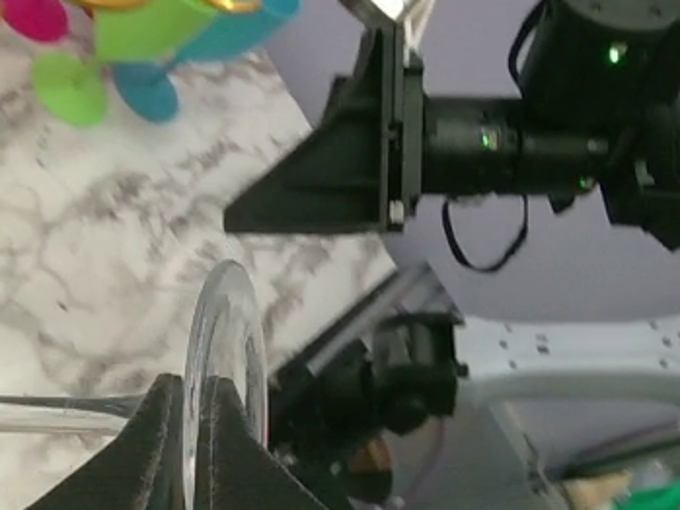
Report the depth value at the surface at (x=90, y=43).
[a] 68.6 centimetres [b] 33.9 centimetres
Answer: a
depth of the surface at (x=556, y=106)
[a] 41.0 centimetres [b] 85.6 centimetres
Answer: a
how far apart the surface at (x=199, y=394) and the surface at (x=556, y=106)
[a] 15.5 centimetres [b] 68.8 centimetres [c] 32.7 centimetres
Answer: c
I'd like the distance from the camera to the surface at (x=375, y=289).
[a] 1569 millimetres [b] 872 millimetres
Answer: b
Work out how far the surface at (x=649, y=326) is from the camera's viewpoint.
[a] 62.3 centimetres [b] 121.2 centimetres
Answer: a
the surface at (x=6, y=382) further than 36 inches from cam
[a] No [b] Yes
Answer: a
